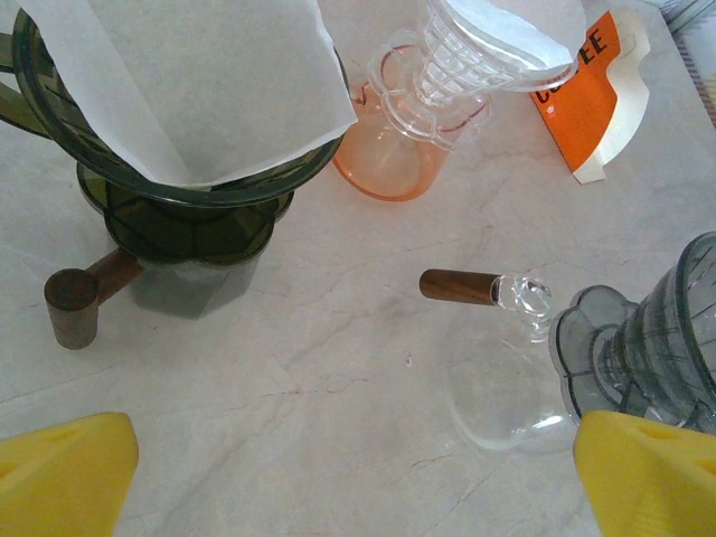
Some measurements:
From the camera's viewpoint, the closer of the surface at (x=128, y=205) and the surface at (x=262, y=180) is the surface at (x=262, y=180).
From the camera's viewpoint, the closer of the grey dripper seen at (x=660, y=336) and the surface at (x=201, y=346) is the grey dripper seen at (x=660, y=336).
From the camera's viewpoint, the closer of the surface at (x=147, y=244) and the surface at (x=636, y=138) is the surface at (x=147, y=244).
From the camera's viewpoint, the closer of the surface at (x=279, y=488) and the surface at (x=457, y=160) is the surface at (x=279, y=488).
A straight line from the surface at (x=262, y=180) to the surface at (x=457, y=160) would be 30.4 cm long.
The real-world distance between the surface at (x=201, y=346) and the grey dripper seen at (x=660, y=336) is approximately 24.7 cm.
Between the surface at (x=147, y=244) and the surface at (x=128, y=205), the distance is 2.0 cm.
